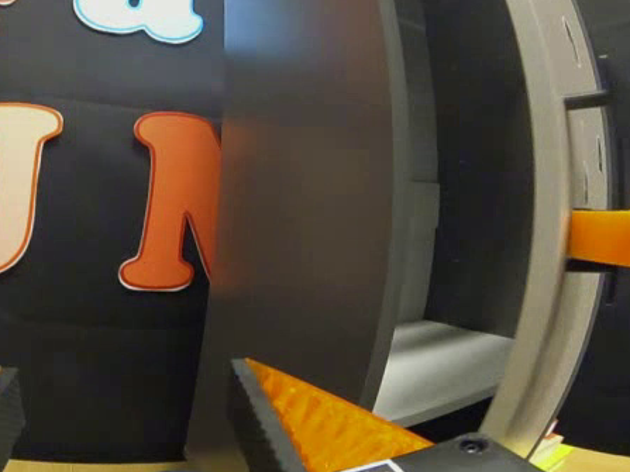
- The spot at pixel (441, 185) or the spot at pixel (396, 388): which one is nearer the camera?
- the spot at pixel (396, 388)
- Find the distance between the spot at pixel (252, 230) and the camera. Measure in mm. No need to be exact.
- 445 mm
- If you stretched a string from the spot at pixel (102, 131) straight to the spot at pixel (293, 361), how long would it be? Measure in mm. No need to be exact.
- 440 mm
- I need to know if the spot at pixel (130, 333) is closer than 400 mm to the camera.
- no
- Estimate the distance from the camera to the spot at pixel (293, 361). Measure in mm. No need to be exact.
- 357 mm
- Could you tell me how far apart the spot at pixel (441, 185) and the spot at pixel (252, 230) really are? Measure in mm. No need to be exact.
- 366 mm
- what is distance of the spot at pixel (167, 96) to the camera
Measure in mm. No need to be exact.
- 612 mm
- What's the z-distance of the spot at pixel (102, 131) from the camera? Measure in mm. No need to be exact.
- 553 mm
